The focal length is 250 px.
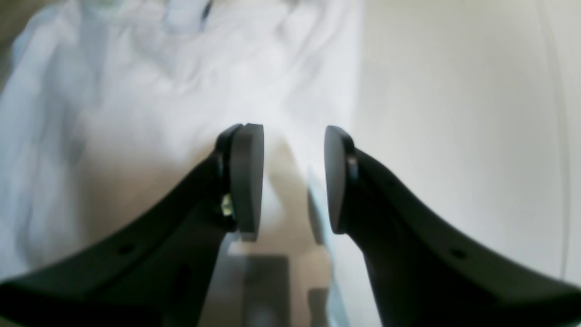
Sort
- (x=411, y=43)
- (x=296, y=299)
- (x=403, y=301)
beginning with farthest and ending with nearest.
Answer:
(x=411, y=43) → (x=296, y=299) → (x=403, y=301)

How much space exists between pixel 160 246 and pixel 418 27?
260mm

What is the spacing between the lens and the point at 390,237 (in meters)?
0.068

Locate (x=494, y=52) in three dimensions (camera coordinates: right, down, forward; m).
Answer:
(0.178, -0.097, 0.215)

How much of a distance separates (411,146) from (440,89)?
60 mm

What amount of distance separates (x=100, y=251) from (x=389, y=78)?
217 mm

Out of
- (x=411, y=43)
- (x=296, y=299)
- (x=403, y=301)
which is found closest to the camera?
(x=403, y=301)

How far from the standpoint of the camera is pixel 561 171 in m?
0.185

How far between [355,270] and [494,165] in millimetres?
133

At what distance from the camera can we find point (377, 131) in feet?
0.637

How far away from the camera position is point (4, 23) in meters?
0.211

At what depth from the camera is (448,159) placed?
18.7 centimetres

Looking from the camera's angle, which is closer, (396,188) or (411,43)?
(396,188)

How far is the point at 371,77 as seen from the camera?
0.208 metres

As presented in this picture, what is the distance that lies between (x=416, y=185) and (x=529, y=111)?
0.387 feet

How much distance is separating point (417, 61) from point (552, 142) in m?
0.121

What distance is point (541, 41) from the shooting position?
21.8cm

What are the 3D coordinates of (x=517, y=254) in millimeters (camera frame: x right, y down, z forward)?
(155, 62, 168)

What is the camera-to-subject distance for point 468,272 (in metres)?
0.048

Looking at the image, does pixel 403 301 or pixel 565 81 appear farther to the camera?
pixel 565 81

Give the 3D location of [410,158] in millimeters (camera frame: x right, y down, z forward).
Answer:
(90, -4, 188)

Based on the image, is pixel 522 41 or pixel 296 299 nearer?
pixel 296 299

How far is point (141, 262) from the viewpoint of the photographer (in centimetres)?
5.2
